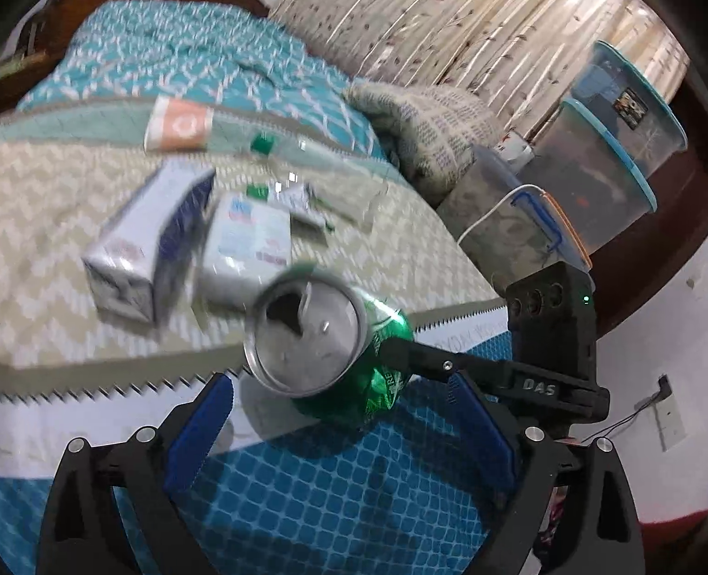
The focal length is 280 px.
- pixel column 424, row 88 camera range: 815 millimeters
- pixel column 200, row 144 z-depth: 280 millimeters
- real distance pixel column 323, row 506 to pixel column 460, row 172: 767 millimeters
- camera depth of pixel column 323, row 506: 126 millimeters
